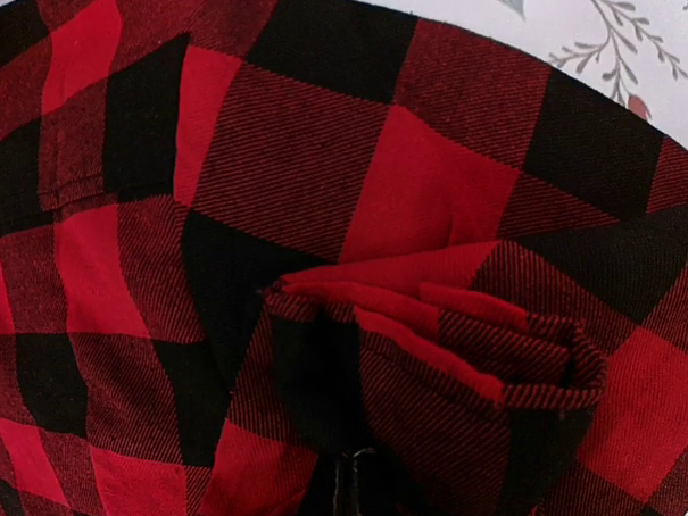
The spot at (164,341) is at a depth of 9.7 cm.
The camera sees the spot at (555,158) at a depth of 8.3 cm.
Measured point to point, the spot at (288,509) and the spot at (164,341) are 5.7 cm apart.
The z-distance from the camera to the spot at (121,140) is 9.7 cm.
